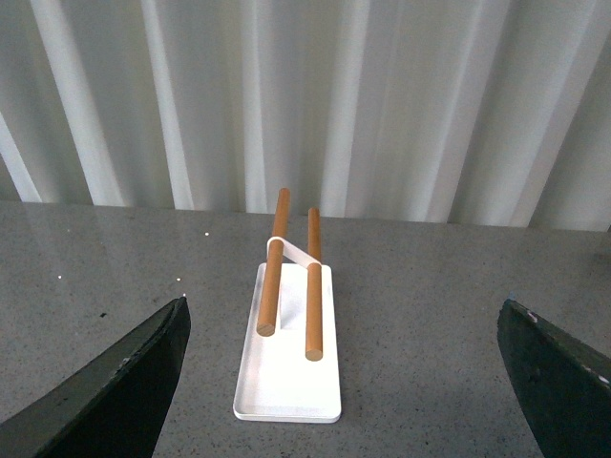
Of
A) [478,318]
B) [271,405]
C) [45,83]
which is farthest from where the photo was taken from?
[45,83]

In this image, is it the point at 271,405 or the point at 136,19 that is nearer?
the point at 271,405

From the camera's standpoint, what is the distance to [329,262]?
607 millimetres

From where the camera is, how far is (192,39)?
1.891 ft

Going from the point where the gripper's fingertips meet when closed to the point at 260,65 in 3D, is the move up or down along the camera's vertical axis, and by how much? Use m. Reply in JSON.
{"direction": "up", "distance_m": 0.277}

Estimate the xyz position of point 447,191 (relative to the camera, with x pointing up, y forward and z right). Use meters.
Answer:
(0.081, 0.707, 0.264)

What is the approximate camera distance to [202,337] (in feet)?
1.511

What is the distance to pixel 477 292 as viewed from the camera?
0.557 metres

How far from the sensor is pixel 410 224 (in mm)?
727

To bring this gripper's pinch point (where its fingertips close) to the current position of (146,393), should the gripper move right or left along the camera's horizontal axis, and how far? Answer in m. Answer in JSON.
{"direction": "left", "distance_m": 0.042}

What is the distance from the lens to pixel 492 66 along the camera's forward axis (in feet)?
1.945

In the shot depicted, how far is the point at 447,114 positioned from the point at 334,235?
10.70 inches

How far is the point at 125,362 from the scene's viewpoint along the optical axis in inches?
2.87

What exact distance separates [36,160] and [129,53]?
0.276 meters

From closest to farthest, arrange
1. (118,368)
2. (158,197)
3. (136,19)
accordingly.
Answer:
(118,368) → (136,19) → (158,197)

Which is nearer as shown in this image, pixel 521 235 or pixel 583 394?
pixel 583 394

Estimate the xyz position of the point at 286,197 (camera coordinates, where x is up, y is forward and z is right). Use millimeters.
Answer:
(46, 473, -23)

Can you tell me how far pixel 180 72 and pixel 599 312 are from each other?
70.7 centimetres

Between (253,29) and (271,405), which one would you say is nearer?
(271,405)

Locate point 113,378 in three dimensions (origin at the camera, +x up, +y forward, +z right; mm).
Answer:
(-26, 69, -35)

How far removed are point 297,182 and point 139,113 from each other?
0.308 metres

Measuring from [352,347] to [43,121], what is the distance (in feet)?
2.201

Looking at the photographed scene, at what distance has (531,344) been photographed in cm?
8.7

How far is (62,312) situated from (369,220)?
51.7 centimetres

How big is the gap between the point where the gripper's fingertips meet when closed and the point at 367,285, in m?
0.468

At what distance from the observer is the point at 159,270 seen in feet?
1.875

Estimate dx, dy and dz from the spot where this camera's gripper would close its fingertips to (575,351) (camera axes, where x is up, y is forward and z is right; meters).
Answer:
(-0.003, -0.023, 0.047)
